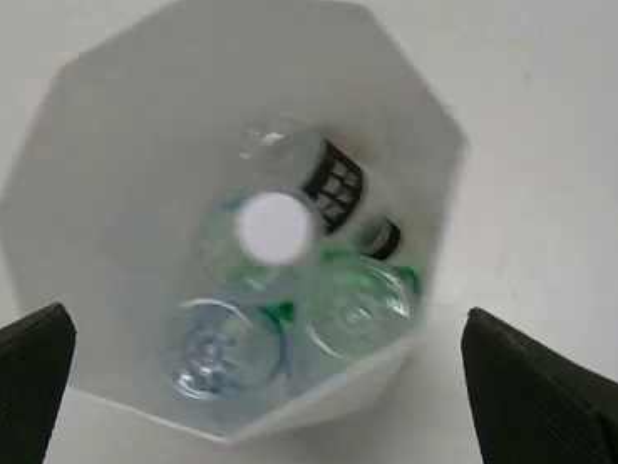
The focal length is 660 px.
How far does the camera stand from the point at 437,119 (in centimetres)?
29.3

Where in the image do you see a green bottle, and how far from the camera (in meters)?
(355, 309), 0.361 meters

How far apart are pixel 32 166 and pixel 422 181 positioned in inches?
7.44

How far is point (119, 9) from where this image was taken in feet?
2.33

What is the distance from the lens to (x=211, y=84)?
1.108 feet

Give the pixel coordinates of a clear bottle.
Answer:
(206, 349)

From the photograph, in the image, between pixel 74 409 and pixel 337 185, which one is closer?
pixel 337 185

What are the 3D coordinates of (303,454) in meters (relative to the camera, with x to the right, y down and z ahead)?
(-0.004, 0.177, 0.515)

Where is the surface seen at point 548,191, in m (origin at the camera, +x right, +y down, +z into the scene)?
(0.202, -0.034, 0.558)

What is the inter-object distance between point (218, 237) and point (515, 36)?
1.234 feet

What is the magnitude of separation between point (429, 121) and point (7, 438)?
22.8 centimetres

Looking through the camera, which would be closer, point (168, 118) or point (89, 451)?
point (168, 118)

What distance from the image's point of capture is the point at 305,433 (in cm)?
52.1

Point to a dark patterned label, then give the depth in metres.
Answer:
(335, 178), 0.383 metres

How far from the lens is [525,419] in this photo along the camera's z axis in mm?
110

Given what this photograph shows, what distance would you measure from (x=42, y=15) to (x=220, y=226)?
18.65 inches

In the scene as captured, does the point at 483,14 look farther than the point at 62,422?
Yes

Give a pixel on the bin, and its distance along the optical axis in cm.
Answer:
(94, 89), 32.2 cm

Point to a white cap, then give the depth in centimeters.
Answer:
[272, 228], 29.4 centimeters

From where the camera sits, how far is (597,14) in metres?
0.61

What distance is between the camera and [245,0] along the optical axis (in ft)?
1.01

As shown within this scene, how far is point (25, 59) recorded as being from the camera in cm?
71.0
